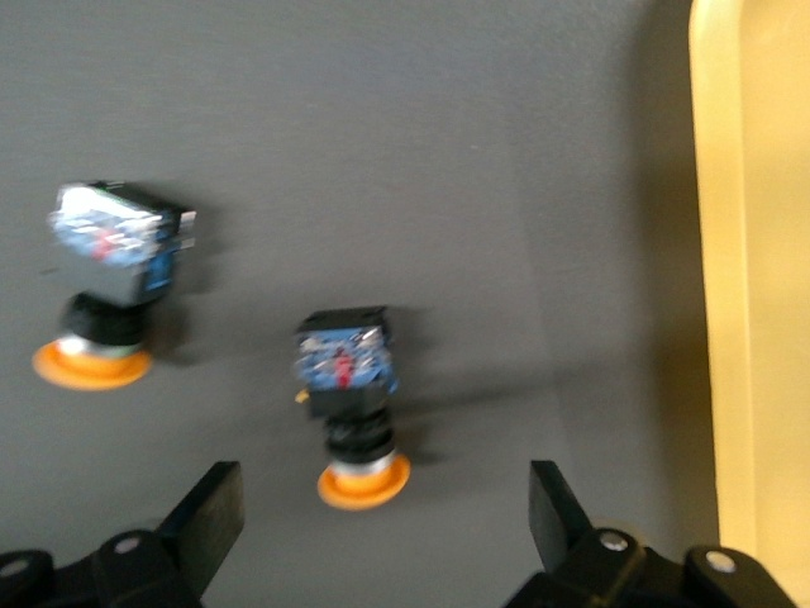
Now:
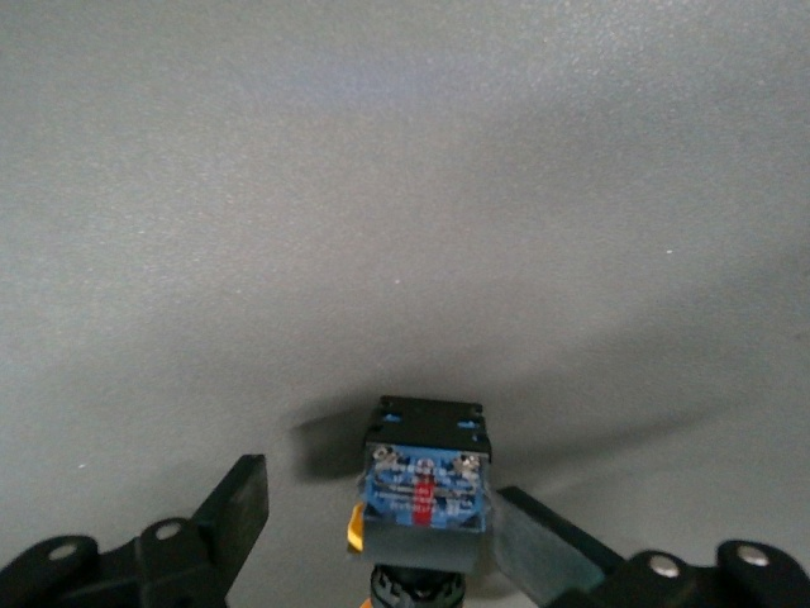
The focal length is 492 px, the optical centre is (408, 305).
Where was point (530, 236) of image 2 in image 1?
[213, 69]
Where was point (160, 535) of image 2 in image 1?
on the gripper
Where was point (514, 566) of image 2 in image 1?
on the gripper
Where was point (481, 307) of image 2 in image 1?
[174, 119]
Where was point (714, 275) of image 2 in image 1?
[342, 128]
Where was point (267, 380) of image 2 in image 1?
[7, 148]
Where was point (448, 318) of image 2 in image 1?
[150, 124]
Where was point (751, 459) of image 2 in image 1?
[363, 281]
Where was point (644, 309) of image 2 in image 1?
[292, 145]
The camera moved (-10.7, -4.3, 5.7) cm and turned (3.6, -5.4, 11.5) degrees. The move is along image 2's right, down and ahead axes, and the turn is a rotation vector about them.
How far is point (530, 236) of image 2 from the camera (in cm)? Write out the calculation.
Match in image 1: (213, 69)
Lens distortion: small
Without the rotation = (213, 69) rotated by (-3.6, 5.4, -11.5) degrees = (232, 149)
Shift in x = 232 - 530 = -298 px
Pixels from centre = 232 - 408 = -176 px
Depth = (focal length · move right - pixels from centre · move ahead) / shift = (492 · (-10.7) - (-176) · 5.7) / (-298) = (-5264.4 - (-1003.2)) / (-298) = -4261.2 / (-298) = 14.3 cm
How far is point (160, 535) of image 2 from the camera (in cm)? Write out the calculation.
Match in image 1: it moves with the camera, so can't triangulate
Estimated depth ≈ 10.8 cm
